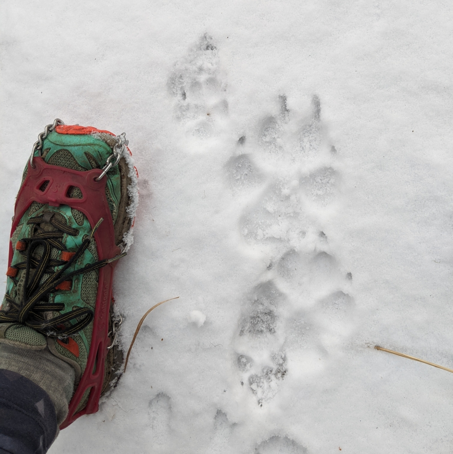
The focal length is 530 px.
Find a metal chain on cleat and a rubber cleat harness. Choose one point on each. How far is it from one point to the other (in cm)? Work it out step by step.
Metal chain on cleat: at (42, 137), depth ≈ 49.0 cm
Rubber cleat harness: at (104, 263), depth ≈ 48.4 cm
Difference in the image plane ≈ 13.0 cm
Depth difference = 49.0 − 48.4 = 0.6 cm
Distance = √(difference in the image plane² + depth difference²) = √(13.0² + 0.6²) = 13.0 cm
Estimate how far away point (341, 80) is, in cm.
50.3
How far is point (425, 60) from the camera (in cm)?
49.8
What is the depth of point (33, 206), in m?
0.493
